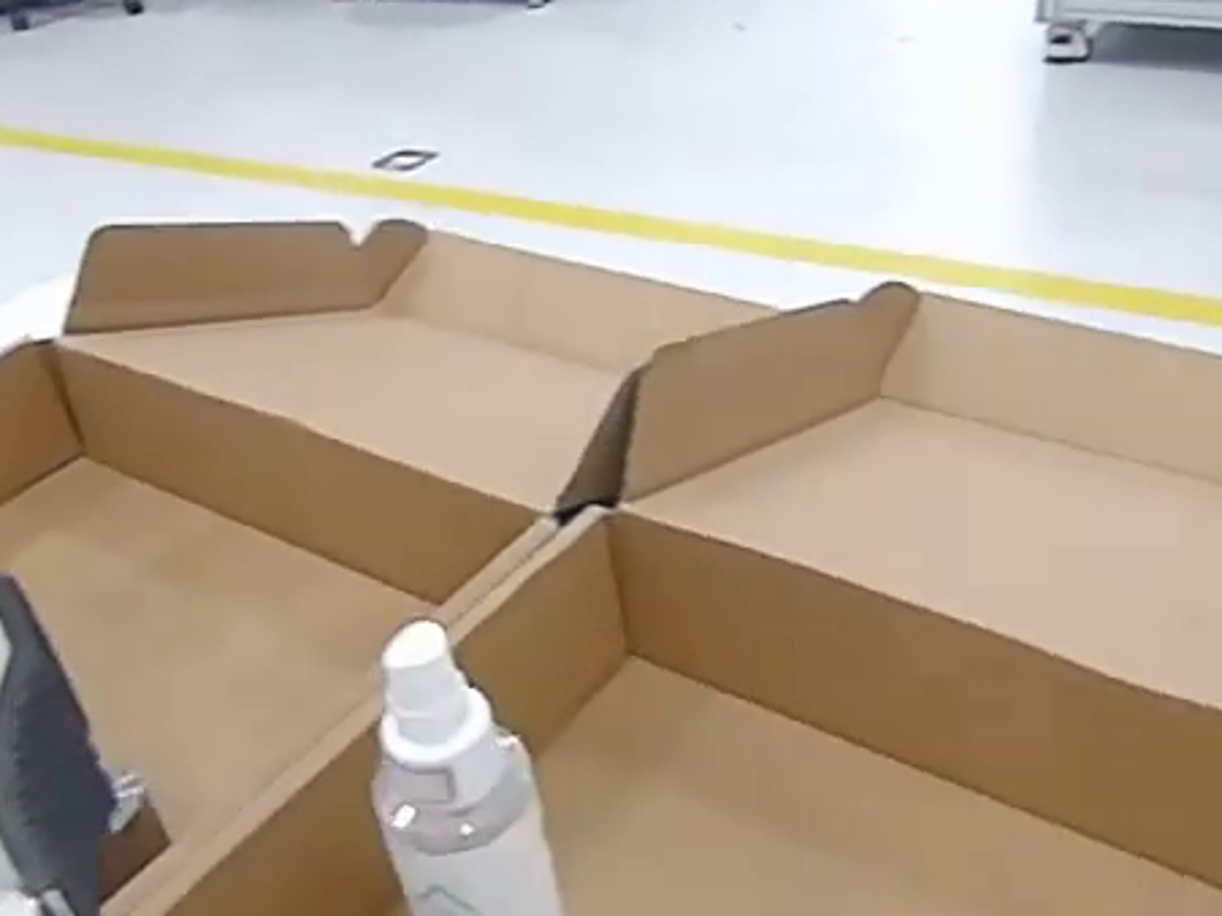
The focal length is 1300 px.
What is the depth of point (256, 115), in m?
2.959
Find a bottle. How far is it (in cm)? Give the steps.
Location: (451, 789)
Edges: (387, 851), (541, 817)
Span in the image = √((541 - 387)² + (851 - 817)²) = 158 px
Actual span ≈ 3.7 cm
Depth = focal length · actual span / span in the image = 1300 · 3.7 / 158 = 30.4 cm
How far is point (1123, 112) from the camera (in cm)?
250.2
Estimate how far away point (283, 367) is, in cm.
59.8
